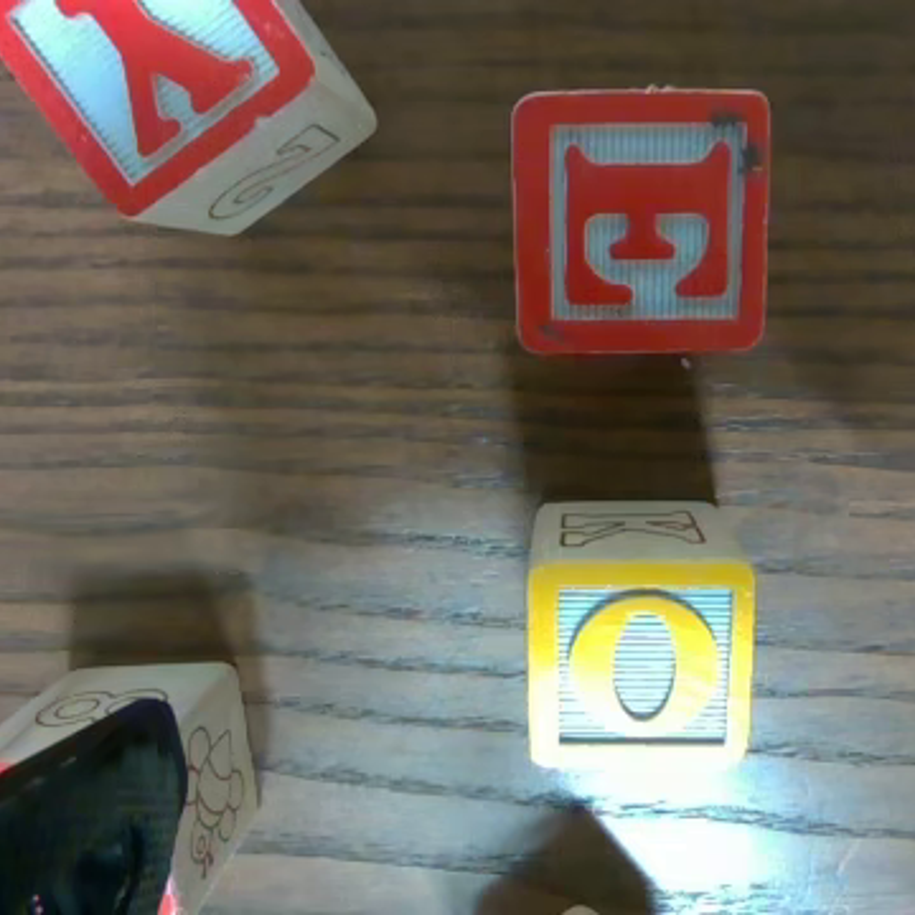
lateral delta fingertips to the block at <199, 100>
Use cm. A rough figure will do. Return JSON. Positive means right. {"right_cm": -4}
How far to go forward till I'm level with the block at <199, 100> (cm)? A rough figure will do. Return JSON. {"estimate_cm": 3}
